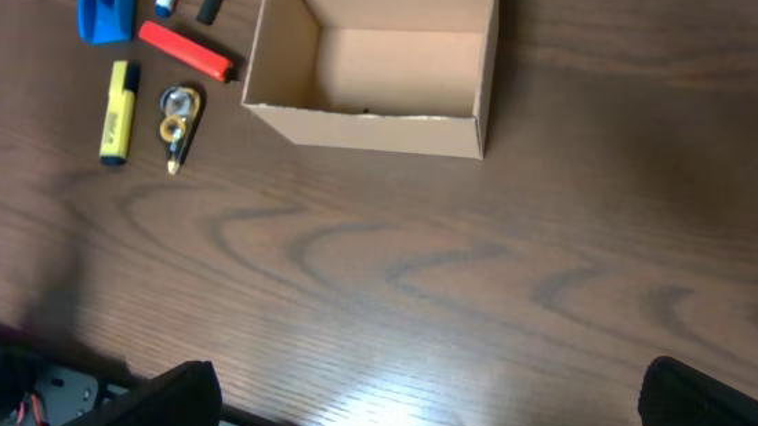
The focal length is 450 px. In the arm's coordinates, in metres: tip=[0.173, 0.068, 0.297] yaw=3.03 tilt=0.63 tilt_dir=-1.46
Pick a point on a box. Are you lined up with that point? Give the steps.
Box: pixel (372, 62)
Spot straight below the gripper: (483, 330)
Error right in the image ~ -0.106 m
Error up in the image ~ 0.265 m
Image right, in the arm's axes = (cos(yaw), sin(yaw)) = (cos(3.03), sin(3.03)) = (-0.994, 0.111)
Image up, in the arm's axes = (-sin(yaw), cos(yaw)) = (-0.111, -0.994)
Move = error right * image right + error up * image up = -0.106 * (-0.994, 0.111) + 0.265 * (-0.111, -0.994) = (0.076, -0.275) m
Target = tip + move = (0.173, 0.068) + (0.076, -0.275) = (0.249, -0.207) m
Length of the move = sqrt(0.076**2 + (-0.275)**2) = 0.285 m
Lined up (within 0.02 m)? 0.285 >= 0.02, so no
